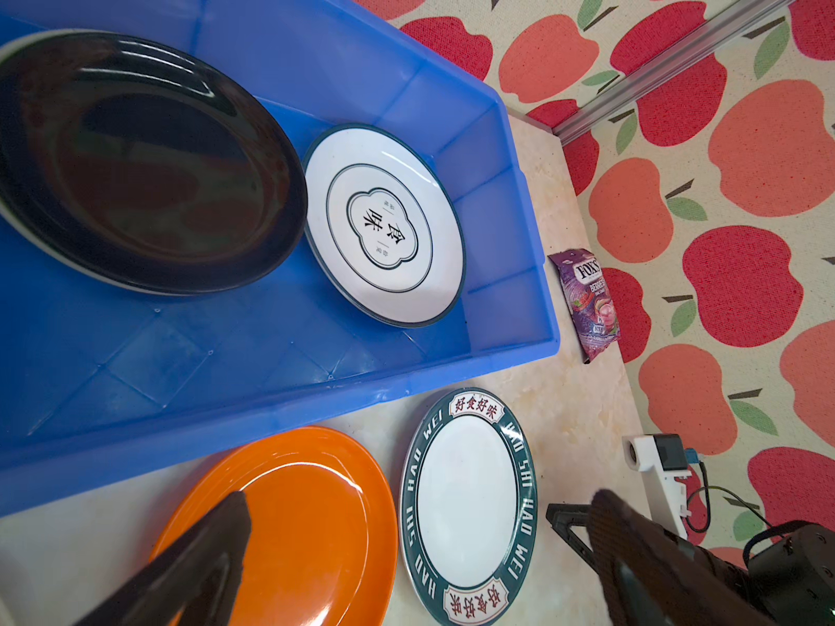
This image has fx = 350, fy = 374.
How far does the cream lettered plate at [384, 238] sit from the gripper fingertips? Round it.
The cream lettered plate at [384, 238] is 0.25 meters away.
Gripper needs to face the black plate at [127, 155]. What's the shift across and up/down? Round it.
Go 0.16 meters left and 0.07 meters up.
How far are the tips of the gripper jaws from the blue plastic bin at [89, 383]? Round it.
That's about 0.19 meters.
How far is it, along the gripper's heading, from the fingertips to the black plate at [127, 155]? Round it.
0.15 meters more.
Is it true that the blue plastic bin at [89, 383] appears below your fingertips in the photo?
No.
